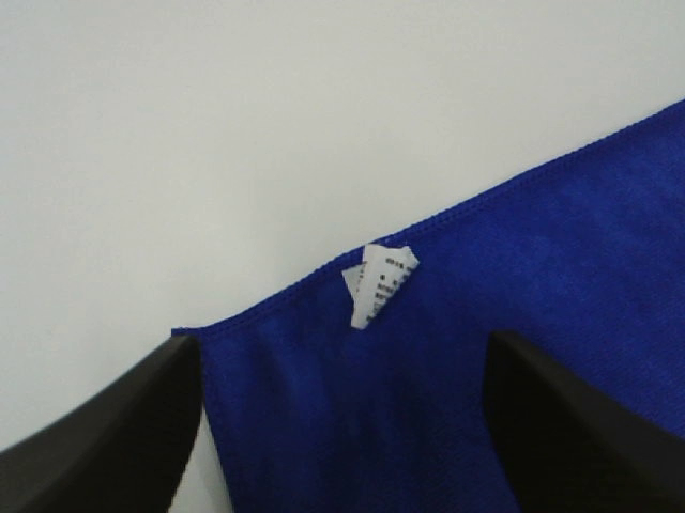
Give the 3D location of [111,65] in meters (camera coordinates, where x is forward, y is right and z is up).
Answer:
(0.276, -0.119, 0.087)

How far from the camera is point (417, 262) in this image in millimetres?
180

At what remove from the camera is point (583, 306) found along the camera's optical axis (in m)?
0.169

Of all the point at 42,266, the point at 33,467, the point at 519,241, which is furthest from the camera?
the point at 42,266

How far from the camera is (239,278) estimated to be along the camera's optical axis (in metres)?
0.196

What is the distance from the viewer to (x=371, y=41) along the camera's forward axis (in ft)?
0.832

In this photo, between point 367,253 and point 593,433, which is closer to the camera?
point 593,433

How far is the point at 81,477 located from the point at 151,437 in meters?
0.025

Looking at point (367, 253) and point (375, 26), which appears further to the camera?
point (375, 26)

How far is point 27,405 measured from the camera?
18.4 cm

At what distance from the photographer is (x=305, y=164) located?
220 mm

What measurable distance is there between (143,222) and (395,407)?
0.127m

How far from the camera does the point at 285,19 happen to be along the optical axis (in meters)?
0.273

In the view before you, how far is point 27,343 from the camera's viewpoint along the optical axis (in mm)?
197

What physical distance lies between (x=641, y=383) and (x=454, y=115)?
0.394 ft

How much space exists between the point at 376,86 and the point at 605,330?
0.452 feet

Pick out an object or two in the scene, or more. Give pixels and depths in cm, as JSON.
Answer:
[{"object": "white tag", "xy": [377, 280], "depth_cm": 17.2}]

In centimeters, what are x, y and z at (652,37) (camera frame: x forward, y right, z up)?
(22.4, 13.1, 8.2)
